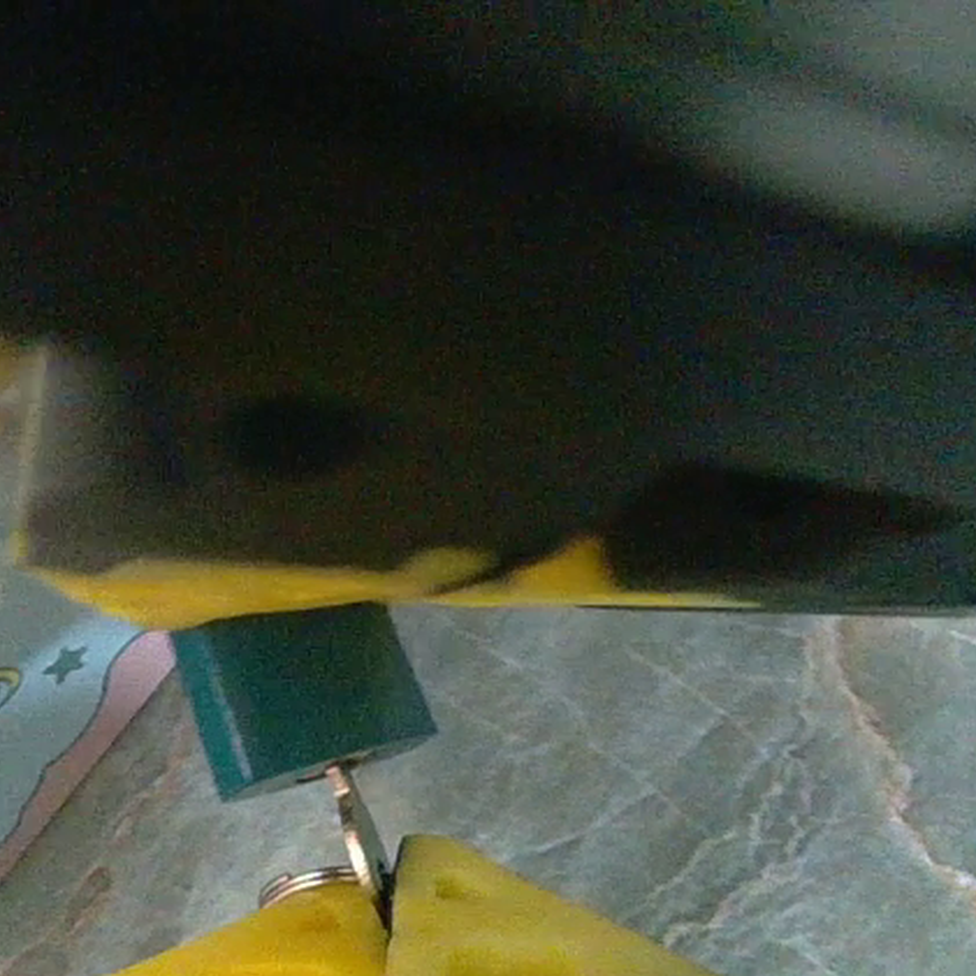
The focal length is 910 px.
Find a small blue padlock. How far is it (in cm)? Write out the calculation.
Pixel: (300, 698)
Endpoints: (197, 720), (405, 656)
Size in pixels = sqrt((405 - 197)**2 + (720 - 656)**2) = 218 px
Actual size ~ 2.1 cm
Depth = focal length * actual size / size in pixels = 910 * 2.1 / 218 = 8.8 cm
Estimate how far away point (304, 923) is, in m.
0.077
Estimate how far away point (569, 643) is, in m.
0.136
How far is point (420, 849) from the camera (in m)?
0.091
